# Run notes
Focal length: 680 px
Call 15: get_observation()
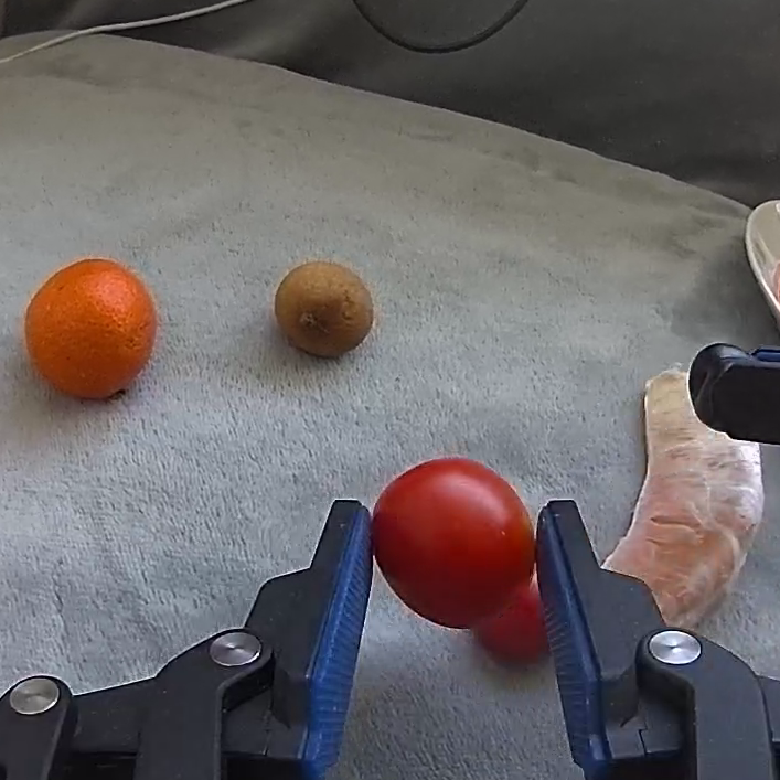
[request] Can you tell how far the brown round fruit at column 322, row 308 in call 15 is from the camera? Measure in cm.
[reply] The depth is 18.6 cm.
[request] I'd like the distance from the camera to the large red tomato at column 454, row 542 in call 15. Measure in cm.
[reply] I'd say 11.5 cm.
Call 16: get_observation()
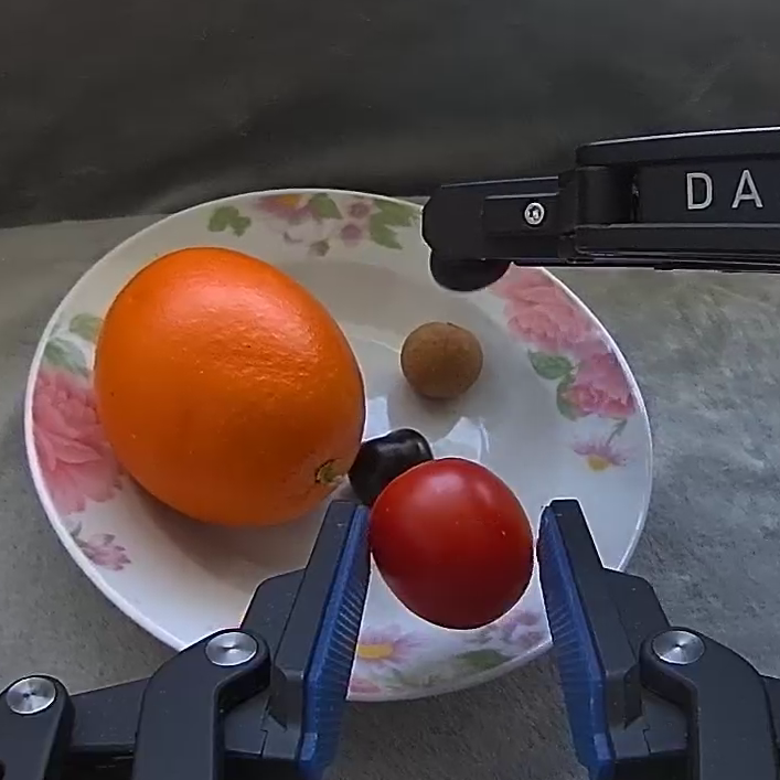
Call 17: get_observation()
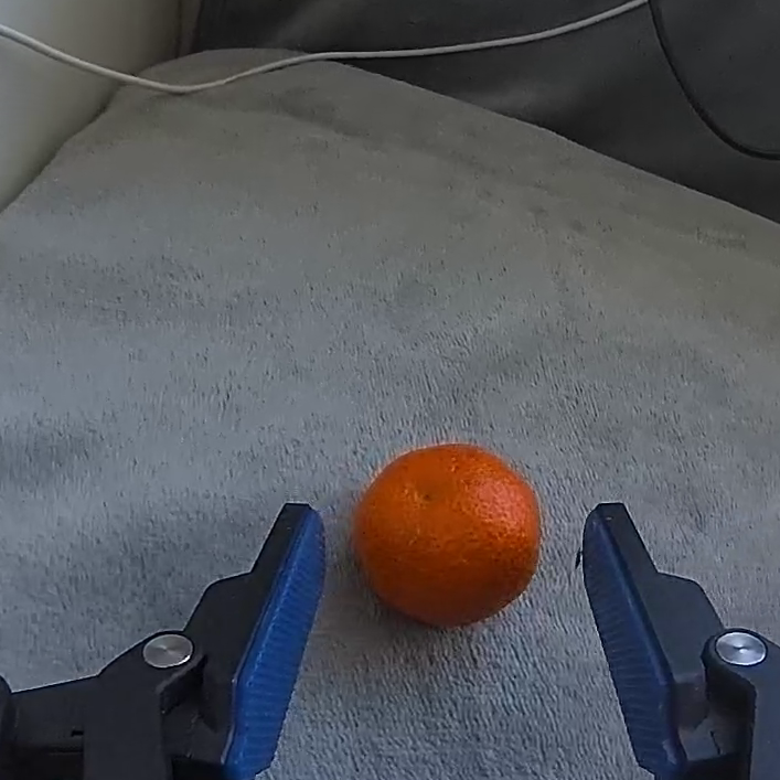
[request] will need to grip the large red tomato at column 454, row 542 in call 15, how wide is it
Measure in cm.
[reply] Approximately 2.9 cm.
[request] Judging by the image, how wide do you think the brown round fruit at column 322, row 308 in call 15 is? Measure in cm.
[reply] It measures about 2.7 cm.
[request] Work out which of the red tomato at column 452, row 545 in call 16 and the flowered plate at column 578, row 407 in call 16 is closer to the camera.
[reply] The red tomato is the nearer one.
